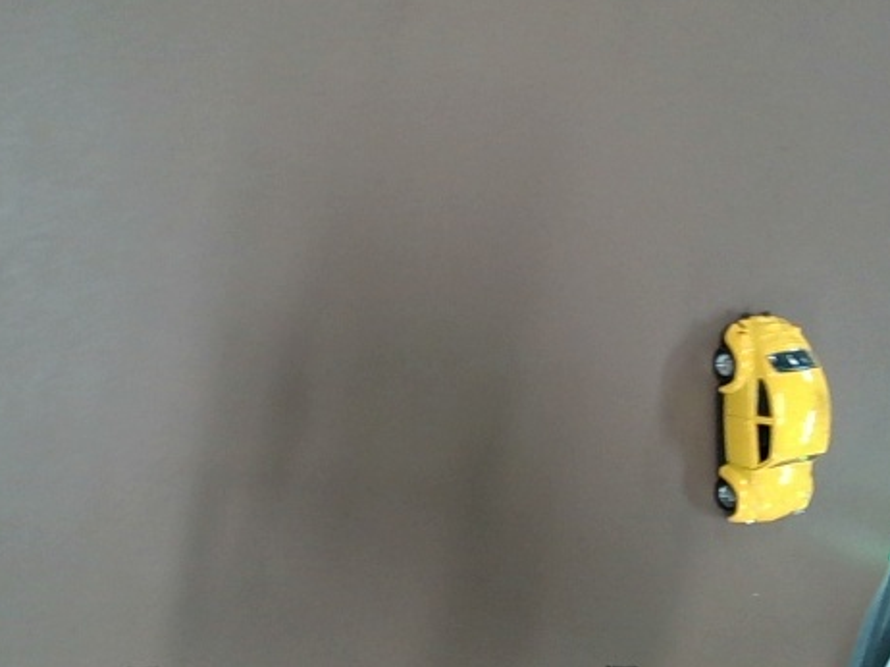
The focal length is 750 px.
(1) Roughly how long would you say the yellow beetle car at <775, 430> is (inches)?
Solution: 4.0 inches
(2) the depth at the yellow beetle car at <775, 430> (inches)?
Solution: 13.8 inches
